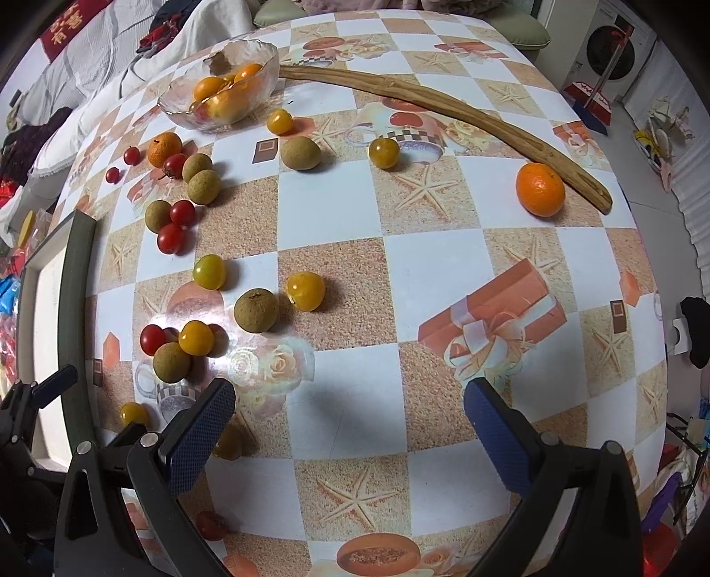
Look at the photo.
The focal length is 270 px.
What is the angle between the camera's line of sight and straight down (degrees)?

16

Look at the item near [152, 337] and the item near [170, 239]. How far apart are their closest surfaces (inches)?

2.0

